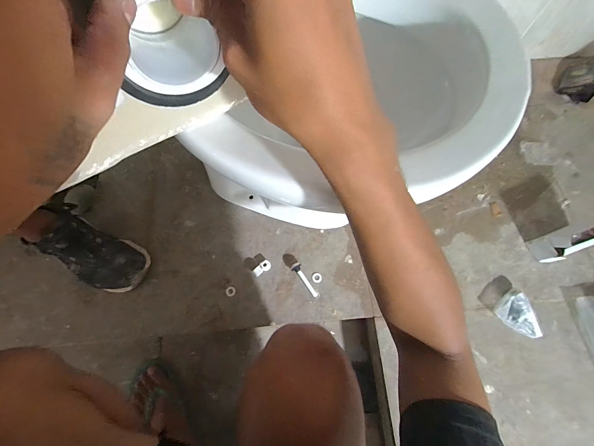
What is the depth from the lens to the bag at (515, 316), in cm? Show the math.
Edge pixels: (502, 296), (542, 337)
Actual span parallel to the image plane ≈ 11.7 cm
Apparent span = √((542 - 502)² + (337 - 296)²) = 57 px
Focal length ≈ 260 px
Depth = focal length × actual span / apparent span = 260 × 11.7 / 57 = 53.4 cm
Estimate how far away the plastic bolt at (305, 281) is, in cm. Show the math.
Edge pixels: (293, 264), (314, 297)
Actual span parallel to the image plane ≈ 8.7 cm
Apparent span = √((314 - 293)² + (297 - 264)²) = 39 px
Depth = focal length × actual span / apparent span = 260 × 8.7 / 39 = 58.0 cm
